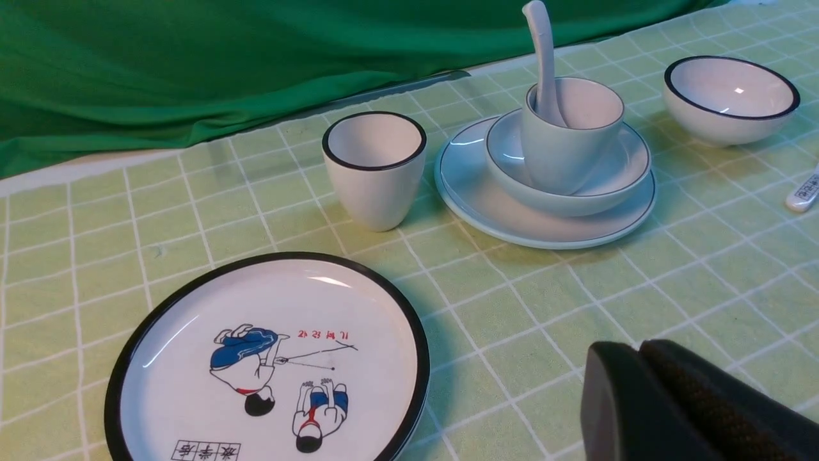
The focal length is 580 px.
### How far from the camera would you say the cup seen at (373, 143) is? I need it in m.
Depth: 0.448 metres.

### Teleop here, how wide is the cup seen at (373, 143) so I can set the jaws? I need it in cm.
Looks like 6.8 centimetres.

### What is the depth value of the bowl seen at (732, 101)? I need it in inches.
It's 21.4 inches away.

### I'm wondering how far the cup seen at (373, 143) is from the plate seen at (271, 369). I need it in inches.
Roughly 7.4 inches.

